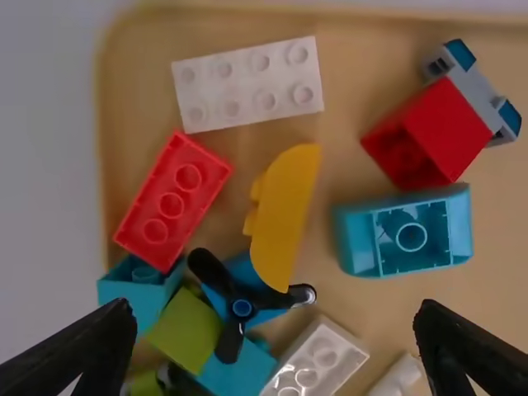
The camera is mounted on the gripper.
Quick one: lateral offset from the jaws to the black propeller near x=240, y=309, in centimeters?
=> 1.5 cm left
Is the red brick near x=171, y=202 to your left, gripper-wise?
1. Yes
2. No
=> 1
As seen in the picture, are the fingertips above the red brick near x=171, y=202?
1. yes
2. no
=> 2
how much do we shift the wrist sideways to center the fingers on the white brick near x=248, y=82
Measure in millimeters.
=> 11 mm left
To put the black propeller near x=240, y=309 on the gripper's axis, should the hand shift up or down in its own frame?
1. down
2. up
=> 1
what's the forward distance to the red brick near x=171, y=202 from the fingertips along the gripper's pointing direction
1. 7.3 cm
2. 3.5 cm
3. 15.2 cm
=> 1
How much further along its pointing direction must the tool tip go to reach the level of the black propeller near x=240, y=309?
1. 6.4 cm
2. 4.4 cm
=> 2
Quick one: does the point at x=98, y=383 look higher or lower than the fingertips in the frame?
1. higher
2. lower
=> 2
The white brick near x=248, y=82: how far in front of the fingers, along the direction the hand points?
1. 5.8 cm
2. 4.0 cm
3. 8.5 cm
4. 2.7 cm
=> 3
